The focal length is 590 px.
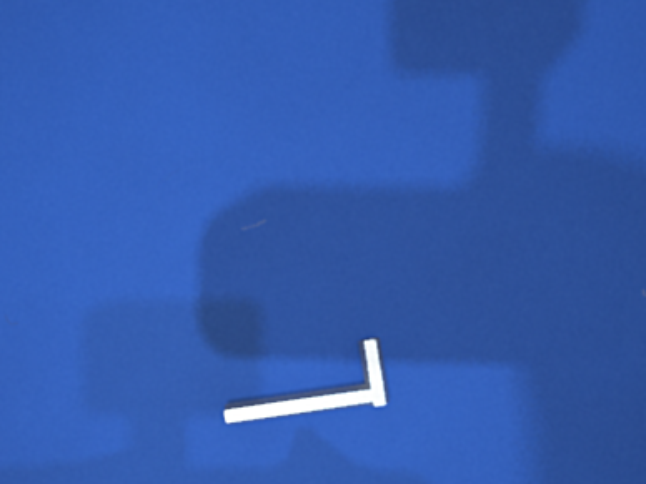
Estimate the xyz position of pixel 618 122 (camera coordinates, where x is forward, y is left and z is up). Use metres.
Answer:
(0.212, -0.099, 0.040)

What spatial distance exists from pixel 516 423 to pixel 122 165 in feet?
0.543

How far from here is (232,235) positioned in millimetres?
209

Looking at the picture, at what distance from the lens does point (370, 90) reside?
212 millimetres

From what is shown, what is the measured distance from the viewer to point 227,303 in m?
0.207

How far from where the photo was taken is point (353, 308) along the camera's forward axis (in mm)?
208

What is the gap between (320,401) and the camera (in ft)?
0.653

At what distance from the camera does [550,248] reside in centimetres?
20.9

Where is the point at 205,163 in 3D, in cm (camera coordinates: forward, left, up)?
(21.0, 4.2, 2.7)

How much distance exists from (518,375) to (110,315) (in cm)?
14.5

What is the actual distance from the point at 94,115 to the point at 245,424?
0.123 meters

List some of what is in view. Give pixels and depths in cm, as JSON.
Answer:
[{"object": "hex key", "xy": [322, 398], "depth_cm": 19.9}]

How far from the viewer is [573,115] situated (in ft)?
0.695

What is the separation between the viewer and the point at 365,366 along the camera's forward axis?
0.202 m

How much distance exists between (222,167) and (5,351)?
104 mm
